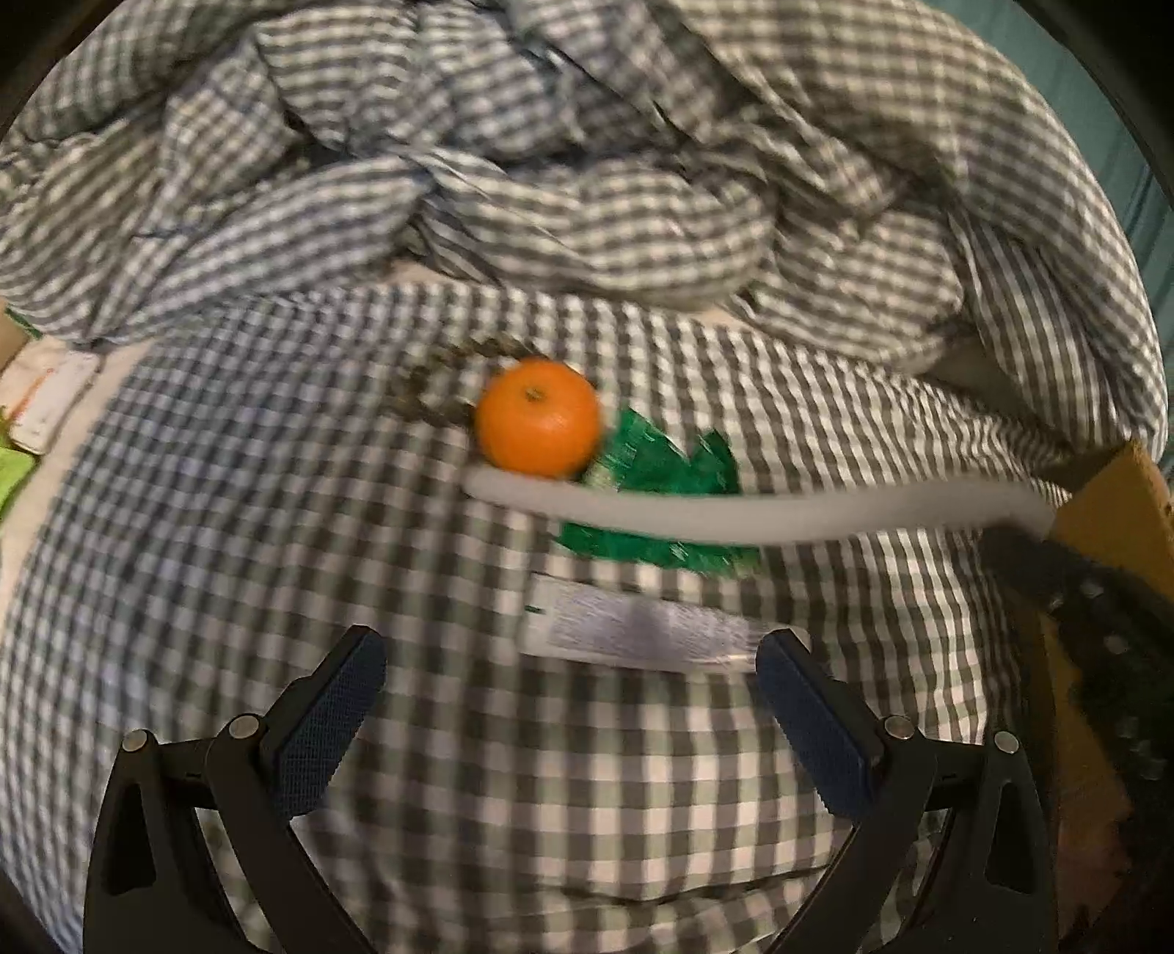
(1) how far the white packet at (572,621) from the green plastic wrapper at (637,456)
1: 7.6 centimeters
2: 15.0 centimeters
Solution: 1
